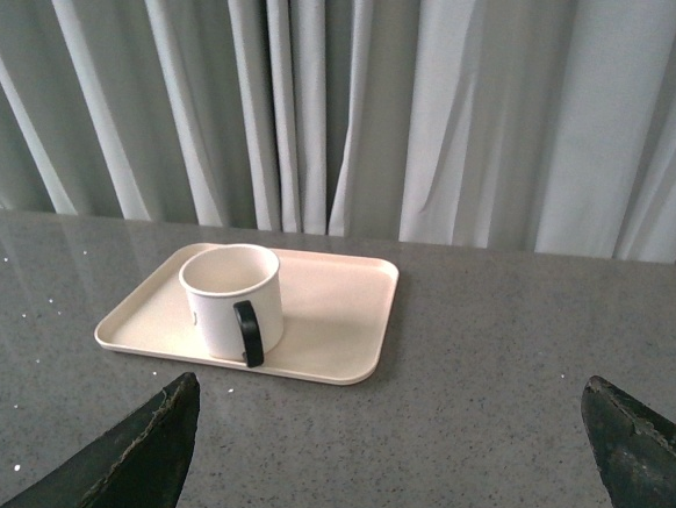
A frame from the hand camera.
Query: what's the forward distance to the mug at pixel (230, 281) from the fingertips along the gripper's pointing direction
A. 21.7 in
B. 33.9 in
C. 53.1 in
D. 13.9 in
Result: D
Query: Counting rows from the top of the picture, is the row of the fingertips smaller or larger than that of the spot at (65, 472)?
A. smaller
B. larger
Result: A
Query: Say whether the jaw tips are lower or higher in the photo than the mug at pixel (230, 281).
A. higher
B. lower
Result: B
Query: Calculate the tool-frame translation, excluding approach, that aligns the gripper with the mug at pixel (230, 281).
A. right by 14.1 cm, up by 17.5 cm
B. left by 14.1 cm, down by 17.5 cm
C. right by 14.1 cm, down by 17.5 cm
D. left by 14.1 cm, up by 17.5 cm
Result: B
